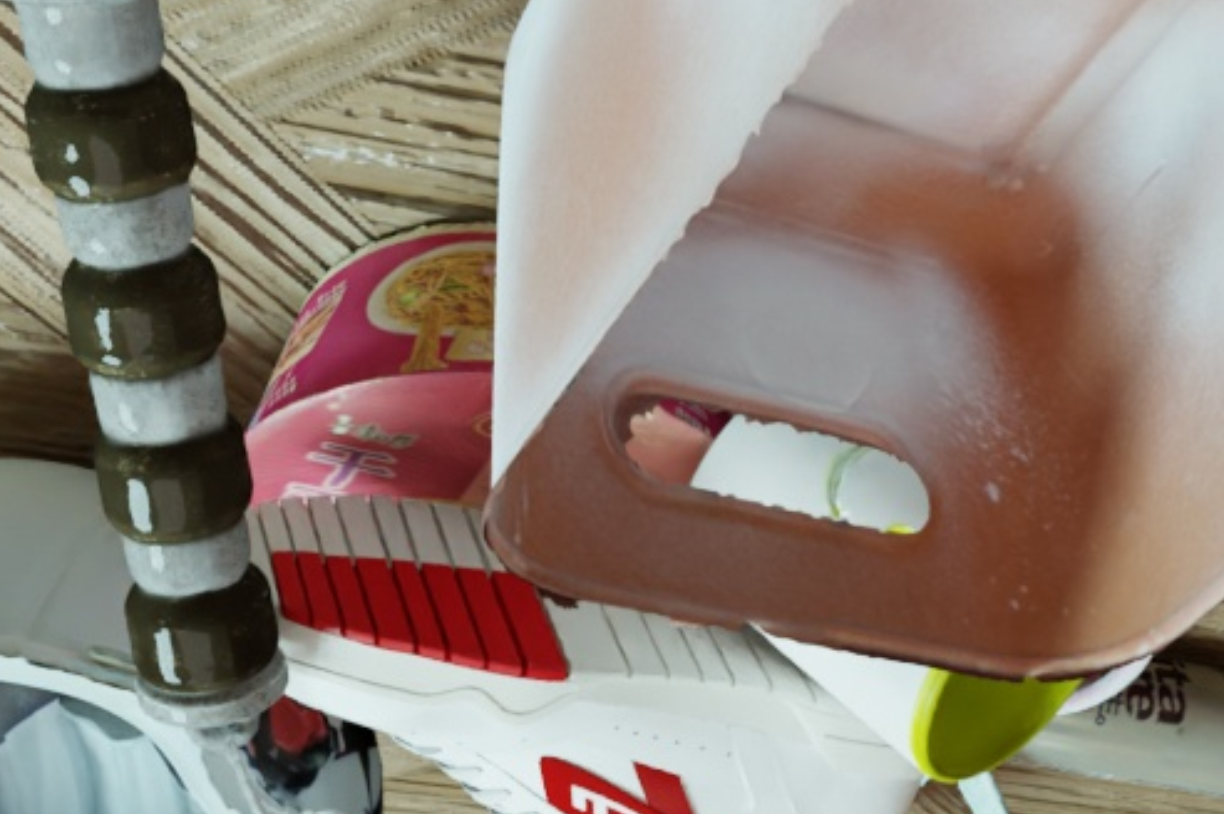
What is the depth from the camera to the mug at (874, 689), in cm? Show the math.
Opposite edges: (739, 416), (1005, 761)
True span across the view: about 12.9 cm
Apparent span = sqrt((1005 - 739)^2 + (761 - 416)^2) = 436 px
Focal length: about 2280 px
Depth = focal length * true span / apparent span = 2280 * 12.9 / 436 = 67.5 cm
